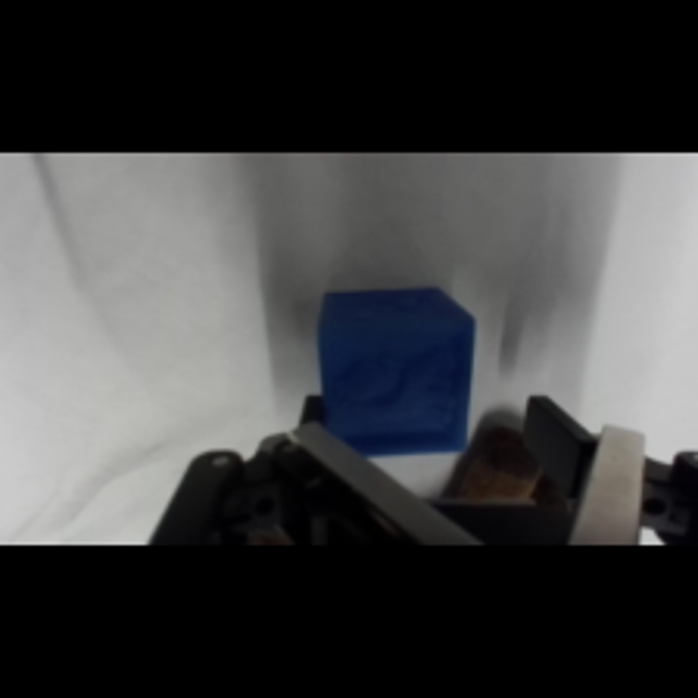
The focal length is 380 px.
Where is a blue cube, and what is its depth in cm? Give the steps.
Position in the image: (397, 366)
Edges: (322, 372), (468, 372)
Apparent span = 468 − 322 = 146 px
True span ≈ 5.4 cm
Distance = focal length × true span / apparent span = 380 × 5.4 / 146 = 14.1 cm
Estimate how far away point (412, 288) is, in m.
0.175
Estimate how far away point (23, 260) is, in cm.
16.8
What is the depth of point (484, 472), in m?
0.188
